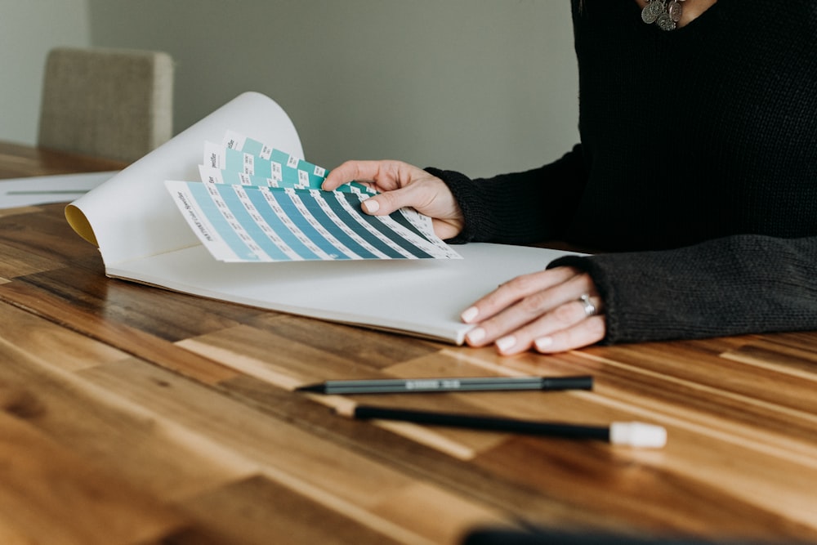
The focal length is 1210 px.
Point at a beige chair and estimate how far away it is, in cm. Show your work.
Pixel: (106, 101)
Edges: (42, 104), (171, 98)
Size in the image = √((171 − 42)² + (104 − 98)²) = 129 px
Actual size ≈ 38.0 cm
Distance from the camera = focal length × actual size / size in the image = 1210 × 38.0 / 129 = 356.4 cm
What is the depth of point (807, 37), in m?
1.77
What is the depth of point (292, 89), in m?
5.05
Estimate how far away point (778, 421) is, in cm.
130.2
